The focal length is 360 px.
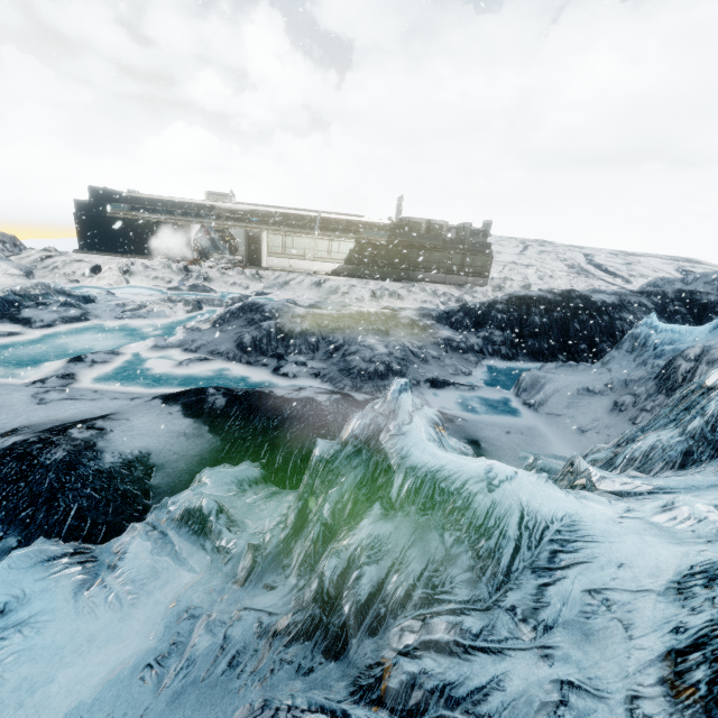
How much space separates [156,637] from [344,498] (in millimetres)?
2229

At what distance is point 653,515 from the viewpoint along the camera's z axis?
187cm

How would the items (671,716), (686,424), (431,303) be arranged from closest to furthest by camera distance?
(671,716)
(686,424)
(431,303)

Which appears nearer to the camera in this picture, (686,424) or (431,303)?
(686,424)

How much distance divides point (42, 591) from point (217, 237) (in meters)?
36.7

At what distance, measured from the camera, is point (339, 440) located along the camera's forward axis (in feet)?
10.9

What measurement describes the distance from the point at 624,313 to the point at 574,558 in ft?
70.1

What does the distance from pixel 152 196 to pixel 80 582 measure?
33097 millimetres

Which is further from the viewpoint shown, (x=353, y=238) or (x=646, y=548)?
(x=353, y=238)

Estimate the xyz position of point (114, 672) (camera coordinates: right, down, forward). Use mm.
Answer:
(-2010, 2583, 2957)

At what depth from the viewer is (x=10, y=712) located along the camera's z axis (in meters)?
2.80

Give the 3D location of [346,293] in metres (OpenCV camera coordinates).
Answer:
(-0.87, -4.41, 24.12)

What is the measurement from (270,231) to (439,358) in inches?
783

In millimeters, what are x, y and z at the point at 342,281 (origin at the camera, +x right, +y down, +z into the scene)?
(-1235, -5922, 27266)

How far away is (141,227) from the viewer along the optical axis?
27.4 m

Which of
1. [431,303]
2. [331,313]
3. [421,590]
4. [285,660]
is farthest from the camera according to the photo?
[431,303]

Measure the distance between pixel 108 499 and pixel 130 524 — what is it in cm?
91

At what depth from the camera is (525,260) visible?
42.6 m

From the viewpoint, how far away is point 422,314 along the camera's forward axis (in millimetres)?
17891

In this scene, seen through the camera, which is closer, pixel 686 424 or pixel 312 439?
pixel 686 424

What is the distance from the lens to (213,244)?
3584cm

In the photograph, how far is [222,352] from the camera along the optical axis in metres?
12.6

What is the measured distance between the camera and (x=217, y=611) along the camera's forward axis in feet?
10.3
